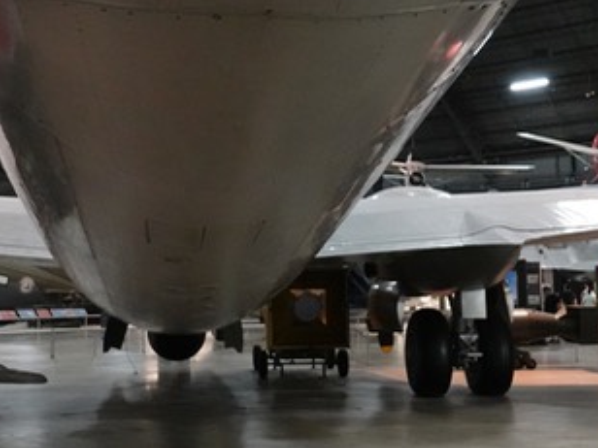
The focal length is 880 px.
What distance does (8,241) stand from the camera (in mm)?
8183

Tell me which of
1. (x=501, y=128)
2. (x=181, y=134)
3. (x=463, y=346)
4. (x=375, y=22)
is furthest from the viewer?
(x=501, y=128)

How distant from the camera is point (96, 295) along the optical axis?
5769 mm

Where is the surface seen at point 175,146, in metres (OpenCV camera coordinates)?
(-0.37, -0.23, 2.61)

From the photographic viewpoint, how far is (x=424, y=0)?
2.11 metres

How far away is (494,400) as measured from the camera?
9703 mm

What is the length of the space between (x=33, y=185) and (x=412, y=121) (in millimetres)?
1564

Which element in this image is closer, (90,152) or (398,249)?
(90,152)

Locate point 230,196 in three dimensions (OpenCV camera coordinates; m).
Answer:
(-0.24, -0.10, 3.06)

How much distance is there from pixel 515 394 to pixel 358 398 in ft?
6.13

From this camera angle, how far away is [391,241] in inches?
348

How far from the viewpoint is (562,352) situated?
18.9 meters

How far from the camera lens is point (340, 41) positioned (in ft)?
7.18

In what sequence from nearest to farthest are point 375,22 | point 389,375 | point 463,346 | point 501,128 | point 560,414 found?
point 375,22 < point 560,414 < point 463,346 < point 389,375 < point 501,128

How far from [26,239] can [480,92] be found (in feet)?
95.0

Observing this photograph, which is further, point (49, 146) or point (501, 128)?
point (501, 128)

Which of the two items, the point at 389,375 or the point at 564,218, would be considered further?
the point at 389,375

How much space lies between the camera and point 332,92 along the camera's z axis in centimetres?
243

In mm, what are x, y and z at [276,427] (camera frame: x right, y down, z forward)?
(-203, 1803, 7845)

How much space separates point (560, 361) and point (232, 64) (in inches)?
587

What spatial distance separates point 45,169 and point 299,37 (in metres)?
1.45

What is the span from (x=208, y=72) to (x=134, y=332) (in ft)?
79.4

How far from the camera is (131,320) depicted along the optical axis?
248 inches
